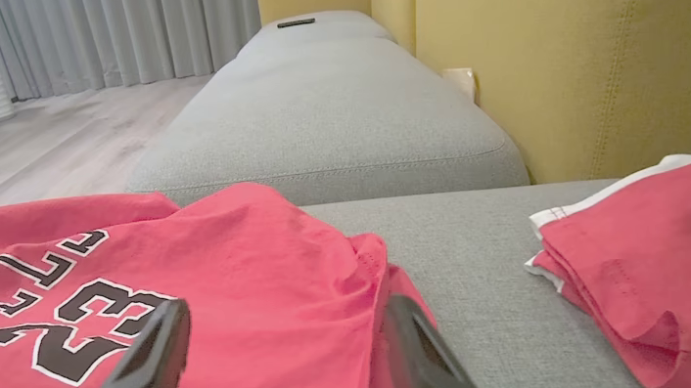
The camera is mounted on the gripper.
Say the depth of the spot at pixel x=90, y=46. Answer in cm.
361.3 cm.
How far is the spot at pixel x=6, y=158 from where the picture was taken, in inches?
84.1 in.
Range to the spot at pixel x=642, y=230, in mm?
257 mm.
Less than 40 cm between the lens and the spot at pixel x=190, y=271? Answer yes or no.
Yes.
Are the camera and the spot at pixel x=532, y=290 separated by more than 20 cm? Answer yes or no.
Yes.
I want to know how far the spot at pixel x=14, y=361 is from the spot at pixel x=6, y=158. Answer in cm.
241.3 cm.
